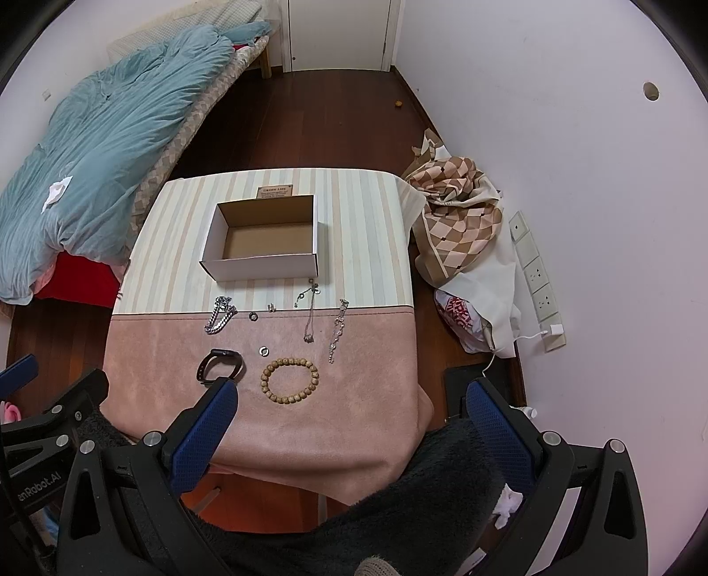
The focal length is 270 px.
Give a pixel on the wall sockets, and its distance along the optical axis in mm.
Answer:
[538,284], 675 mm

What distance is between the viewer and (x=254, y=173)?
0.534 meters

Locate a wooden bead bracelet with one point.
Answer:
(290, 382)

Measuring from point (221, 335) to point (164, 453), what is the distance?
1.212 ft

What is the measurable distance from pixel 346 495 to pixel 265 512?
1.703 feet

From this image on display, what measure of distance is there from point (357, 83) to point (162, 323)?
216.0cm

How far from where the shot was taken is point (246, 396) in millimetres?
361

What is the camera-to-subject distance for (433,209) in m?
0.891

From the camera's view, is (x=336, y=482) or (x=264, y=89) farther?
(x=264, y=89)

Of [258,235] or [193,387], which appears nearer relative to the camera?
[193,387]

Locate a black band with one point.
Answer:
(220, 366)

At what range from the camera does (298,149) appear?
1.224 metres

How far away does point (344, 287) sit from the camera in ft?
1.437

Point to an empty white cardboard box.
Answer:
[266, 267]

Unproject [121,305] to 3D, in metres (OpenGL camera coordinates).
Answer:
(-0.453, -0.008, -0.395)

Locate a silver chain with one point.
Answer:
(220,315)

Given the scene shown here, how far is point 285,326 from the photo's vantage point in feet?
1.337

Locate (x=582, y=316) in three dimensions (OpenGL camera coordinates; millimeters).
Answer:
(576, -37, -503)

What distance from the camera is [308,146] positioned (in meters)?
1.237

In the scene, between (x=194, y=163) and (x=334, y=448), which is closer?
(x=334, y=448)

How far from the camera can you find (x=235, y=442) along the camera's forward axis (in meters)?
0.331

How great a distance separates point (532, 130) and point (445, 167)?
1.089ft
